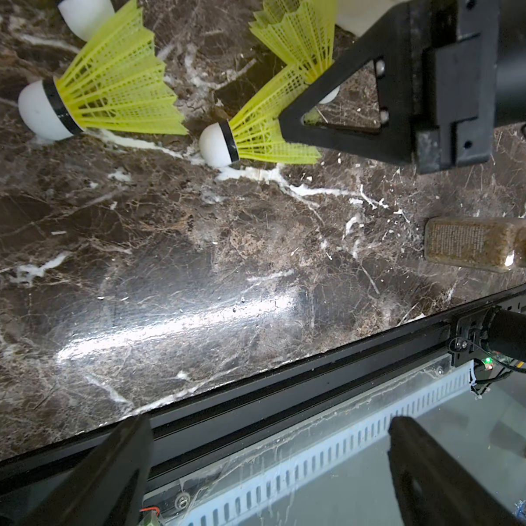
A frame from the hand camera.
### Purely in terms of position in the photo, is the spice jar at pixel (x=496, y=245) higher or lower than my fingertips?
higher

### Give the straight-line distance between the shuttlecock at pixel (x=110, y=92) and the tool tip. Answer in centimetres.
16.1

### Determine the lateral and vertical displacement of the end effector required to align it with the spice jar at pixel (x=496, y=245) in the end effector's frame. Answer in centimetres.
23.0 right, 3.1 down

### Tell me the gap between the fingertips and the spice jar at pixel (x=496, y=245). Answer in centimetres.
31.1

